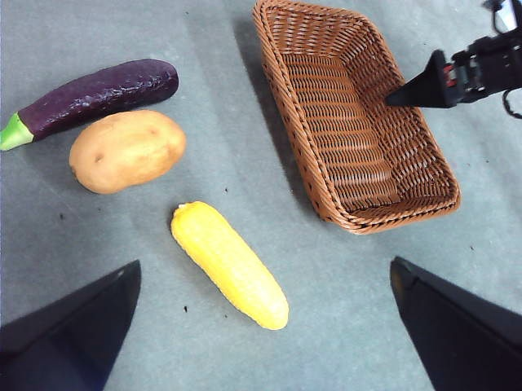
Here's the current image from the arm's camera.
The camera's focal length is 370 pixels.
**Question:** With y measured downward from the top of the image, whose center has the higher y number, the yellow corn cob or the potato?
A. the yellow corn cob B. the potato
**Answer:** A

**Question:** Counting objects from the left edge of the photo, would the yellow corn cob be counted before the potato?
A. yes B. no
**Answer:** B

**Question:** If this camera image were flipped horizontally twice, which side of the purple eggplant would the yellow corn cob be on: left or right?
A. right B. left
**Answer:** A

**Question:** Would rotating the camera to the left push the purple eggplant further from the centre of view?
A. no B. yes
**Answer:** A

